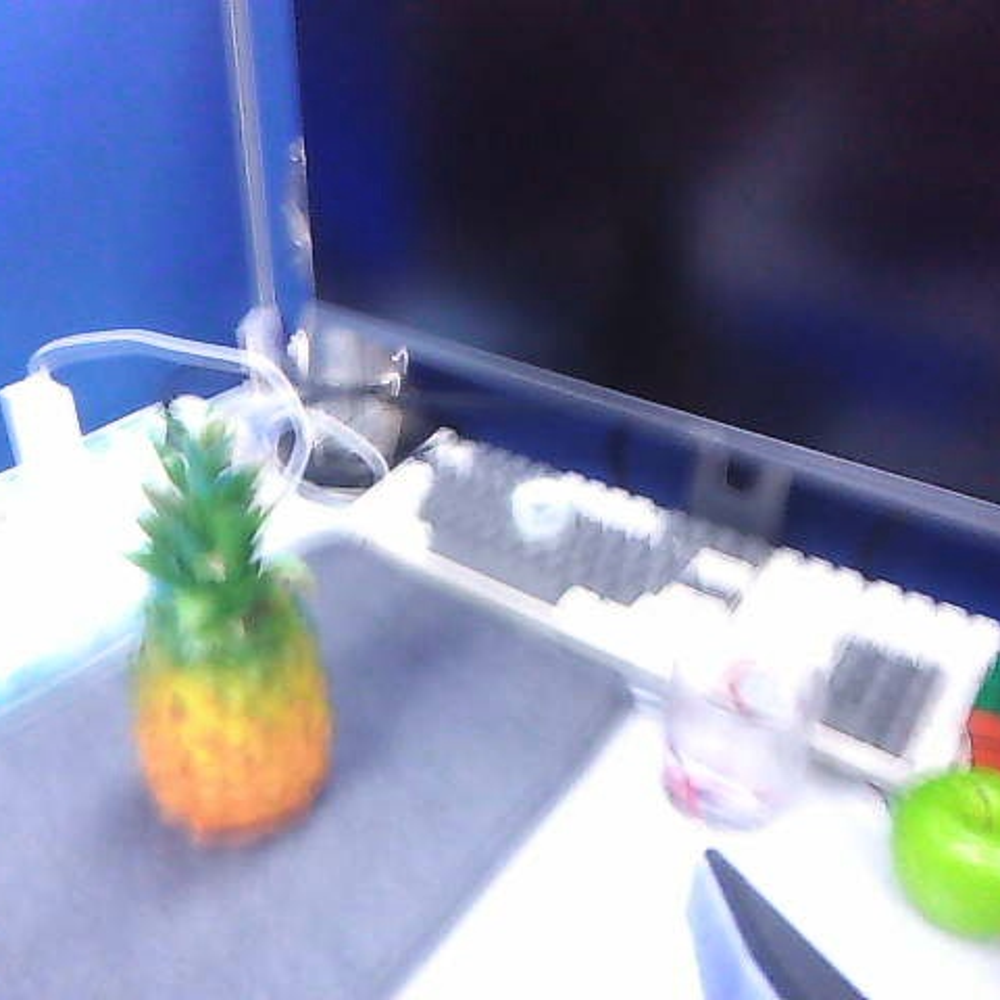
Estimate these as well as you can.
Planning a pinch grasp on the pineapple: how wide is it? Use a full sentence. The width across the pineapple works out to 79mm.
How far does the camera sit from the pineapple? Use a full sentence. Measured from the camera, the pineapple is 455mm away.
